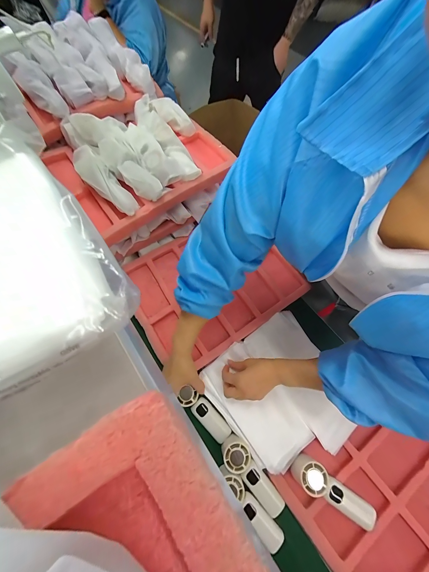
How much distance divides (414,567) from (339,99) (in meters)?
0.73

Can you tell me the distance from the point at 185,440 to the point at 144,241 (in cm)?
55.1

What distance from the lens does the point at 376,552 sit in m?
0.41

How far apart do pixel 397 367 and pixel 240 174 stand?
1.043ft

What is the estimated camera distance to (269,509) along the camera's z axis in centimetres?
43.9

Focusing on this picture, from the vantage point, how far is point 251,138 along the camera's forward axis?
0.823ft

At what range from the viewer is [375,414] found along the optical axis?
31.7 cm

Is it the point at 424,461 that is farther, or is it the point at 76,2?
the point at 76,2

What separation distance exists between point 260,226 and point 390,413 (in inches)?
12.04

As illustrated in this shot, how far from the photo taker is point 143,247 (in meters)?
0.61

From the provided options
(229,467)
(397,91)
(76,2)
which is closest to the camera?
(397,91)

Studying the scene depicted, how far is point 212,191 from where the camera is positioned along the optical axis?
0.59 m

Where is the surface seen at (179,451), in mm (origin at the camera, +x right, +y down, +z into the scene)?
(-14, 66, 90)

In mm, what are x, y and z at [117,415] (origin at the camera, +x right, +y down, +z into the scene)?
(-41, 55, 96)

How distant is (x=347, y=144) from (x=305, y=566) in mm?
726

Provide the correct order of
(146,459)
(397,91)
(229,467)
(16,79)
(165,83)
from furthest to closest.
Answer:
(165,83)
(16,79)
(229,467)
(397,91)
(146,459)

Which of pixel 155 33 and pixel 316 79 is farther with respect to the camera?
pixel 155 33

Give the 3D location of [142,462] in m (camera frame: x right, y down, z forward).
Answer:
(-0.028, 0.069, 0.089)

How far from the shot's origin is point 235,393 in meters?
0.48

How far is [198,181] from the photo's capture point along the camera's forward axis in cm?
53.6

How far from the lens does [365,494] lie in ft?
1.46

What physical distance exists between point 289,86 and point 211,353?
1.619 feet
